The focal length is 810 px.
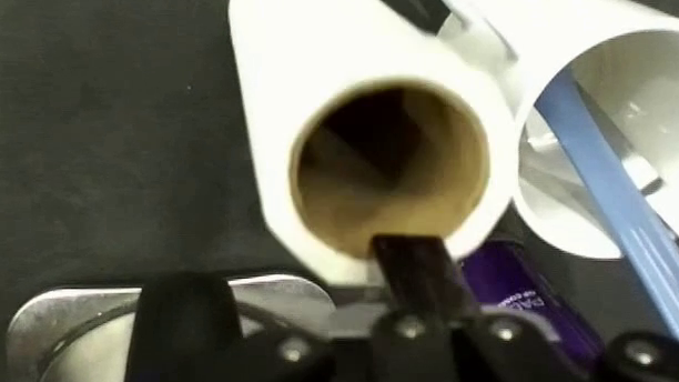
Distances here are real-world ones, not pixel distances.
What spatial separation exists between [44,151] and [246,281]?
0.374 feet

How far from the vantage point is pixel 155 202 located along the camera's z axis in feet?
1.246

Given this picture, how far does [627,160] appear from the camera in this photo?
316mm

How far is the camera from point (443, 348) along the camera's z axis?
0.403 ft

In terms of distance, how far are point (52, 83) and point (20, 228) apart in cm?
7.3

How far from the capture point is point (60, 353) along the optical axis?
38.0cm

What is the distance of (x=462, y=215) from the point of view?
0.177m

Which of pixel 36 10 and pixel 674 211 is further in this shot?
pixel 36 10

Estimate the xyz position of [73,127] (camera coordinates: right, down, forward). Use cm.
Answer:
(-12.0, -2.9, 35.8)

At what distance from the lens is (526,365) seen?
0.391ft

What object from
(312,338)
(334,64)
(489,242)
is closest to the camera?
(312,338)

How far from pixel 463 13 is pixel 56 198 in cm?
19.9

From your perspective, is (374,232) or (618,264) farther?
(618,264)

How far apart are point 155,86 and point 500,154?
0.224m

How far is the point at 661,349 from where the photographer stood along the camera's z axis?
123 mm

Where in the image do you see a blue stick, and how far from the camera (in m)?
(639, 224), 0.296 m

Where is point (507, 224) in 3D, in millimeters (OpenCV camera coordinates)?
(83, 17, 414)

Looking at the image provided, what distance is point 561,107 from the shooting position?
1.024 feet
